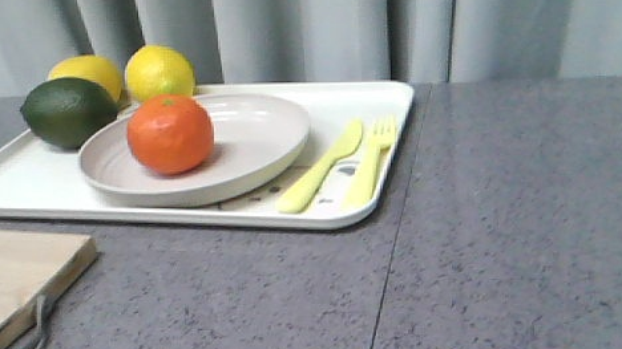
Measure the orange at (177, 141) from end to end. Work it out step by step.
Physical size ≈ 6.6 cm
Edge pixels: (141, 105), (199, 163)
Apparent size = √((199 − 141)² + (163 − 105)²) = 82 px
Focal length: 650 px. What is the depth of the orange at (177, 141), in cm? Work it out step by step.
Distance = focal length × physical size ÷ apparent size = 650 × 6.6 ÷ 82 = 52.3 cm
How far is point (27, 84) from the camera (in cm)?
80.4
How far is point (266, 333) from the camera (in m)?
0.38
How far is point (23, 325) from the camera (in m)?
0.41
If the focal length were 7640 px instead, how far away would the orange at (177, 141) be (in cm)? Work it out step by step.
Distance = focal length × physical size ÷ apparent size = 7640 × 6.6 ÷ 82 = 614.9 cm
